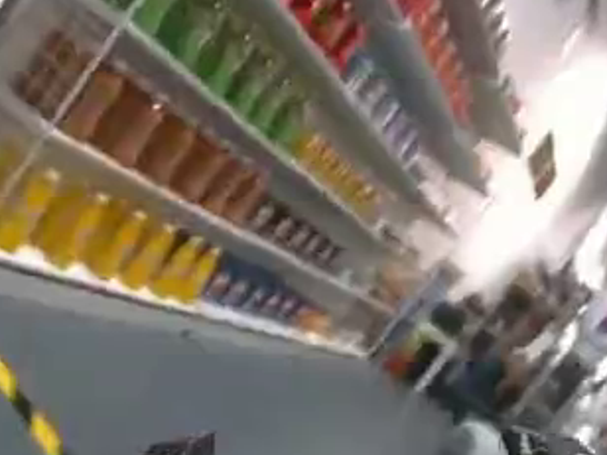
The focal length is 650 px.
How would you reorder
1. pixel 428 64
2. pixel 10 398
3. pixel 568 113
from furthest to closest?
pixel 568 113 → pixel 428 64 → pixel 10 398

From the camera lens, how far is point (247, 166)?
2.052 m

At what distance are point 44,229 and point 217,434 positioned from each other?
67.3cm

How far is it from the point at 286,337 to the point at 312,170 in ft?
2.950

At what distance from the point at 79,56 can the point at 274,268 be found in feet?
4.535

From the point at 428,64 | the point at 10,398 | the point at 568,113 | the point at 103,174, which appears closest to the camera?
the point at 10,398

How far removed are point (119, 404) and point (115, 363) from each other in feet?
0.658

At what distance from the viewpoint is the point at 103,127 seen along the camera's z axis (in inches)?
63.43

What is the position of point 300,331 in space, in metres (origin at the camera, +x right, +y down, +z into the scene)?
(-0.013, 0.503, 3.067)

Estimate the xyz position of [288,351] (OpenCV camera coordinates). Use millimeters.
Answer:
(-67, 575, 2948)

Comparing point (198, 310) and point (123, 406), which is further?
point (198, 310)

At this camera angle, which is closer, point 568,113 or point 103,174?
point 103,174

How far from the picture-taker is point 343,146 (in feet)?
8.418

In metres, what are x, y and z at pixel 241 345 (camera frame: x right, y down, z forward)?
(-0.241, 0.462, 2.494)

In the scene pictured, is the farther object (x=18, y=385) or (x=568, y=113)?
(x=568, y=113)

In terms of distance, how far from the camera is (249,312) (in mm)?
2603

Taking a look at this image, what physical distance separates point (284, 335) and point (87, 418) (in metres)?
1.594

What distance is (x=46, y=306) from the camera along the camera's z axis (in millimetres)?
1637

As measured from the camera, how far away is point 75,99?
1.476 m

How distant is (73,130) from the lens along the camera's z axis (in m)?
1.506

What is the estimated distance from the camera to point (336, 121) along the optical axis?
2389 millimetres

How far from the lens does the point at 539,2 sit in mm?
3094

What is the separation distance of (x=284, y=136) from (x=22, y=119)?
0.811 metres
